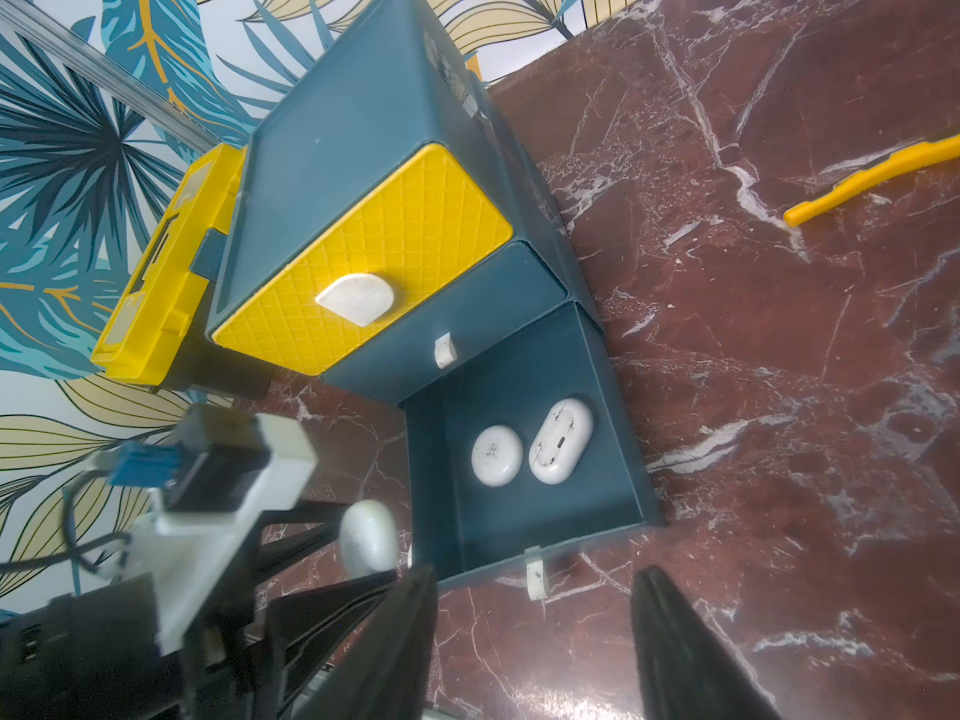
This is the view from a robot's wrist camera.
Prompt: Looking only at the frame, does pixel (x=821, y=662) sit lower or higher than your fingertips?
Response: lower

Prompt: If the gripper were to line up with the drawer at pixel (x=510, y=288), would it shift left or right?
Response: left

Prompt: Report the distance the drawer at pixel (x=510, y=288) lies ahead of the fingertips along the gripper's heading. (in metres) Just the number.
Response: 0.202

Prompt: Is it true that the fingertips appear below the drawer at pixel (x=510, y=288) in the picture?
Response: yes

